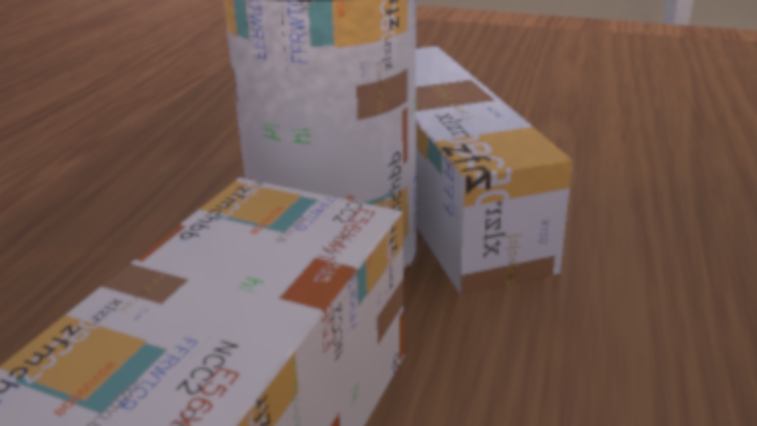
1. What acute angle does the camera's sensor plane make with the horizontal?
around 59 degrees
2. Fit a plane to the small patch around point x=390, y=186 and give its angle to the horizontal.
around 90 degrees
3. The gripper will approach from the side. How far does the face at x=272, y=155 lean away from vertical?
around 0 degrees
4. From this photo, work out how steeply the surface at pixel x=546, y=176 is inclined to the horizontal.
around 90 degrees
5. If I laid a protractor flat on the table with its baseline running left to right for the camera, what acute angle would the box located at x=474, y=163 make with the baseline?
around 74 degrees
